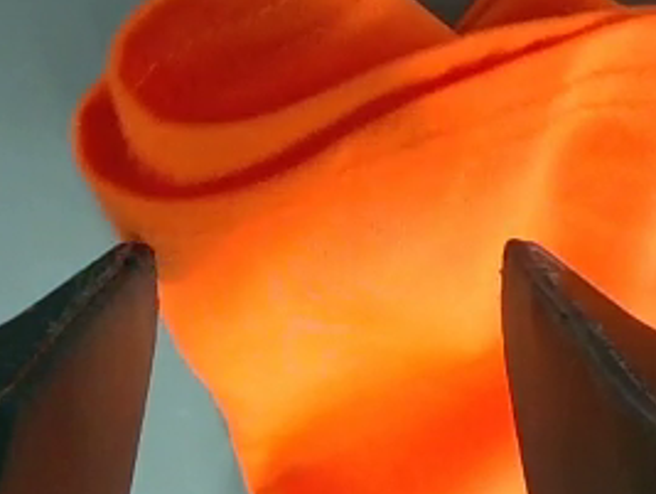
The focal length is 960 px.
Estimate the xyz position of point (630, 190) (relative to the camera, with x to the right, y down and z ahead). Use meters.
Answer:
(0.053, -0.010, 0.170)

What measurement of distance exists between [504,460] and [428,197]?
2.44 inches

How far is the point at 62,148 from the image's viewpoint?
169 mm

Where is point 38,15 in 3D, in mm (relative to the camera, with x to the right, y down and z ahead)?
(-48, -38, 152)

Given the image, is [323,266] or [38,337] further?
[323,266]

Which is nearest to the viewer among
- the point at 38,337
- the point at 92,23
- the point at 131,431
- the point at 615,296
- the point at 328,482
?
the point at 38,337

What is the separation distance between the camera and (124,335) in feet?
0.42

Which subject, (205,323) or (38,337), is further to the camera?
(205,323)

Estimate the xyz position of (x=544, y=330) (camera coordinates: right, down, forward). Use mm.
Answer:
(27, 10, 121)

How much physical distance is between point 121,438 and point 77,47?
0.07m

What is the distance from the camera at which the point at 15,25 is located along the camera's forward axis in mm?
153

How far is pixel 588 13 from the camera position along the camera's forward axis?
0.16 meters

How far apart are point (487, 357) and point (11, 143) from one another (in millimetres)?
96

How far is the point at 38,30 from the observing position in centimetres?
15.4

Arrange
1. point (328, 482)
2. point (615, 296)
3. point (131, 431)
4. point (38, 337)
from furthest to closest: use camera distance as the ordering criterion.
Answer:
1. point (328, 482)
2. point (615, 296)
3. point (131, 431)
4. point (38, 337)

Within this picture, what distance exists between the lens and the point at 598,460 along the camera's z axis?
0.10 metres

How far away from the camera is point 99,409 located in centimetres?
11.5

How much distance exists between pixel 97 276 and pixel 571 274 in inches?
2.49

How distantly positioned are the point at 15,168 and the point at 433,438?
0.10 metres

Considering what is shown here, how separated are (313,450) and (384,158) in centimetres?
6.9

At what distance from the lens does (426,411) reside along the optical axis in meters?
0.19

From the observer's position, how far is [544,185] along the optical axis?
0.17 m

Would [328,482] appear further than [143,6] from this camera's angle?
Yes
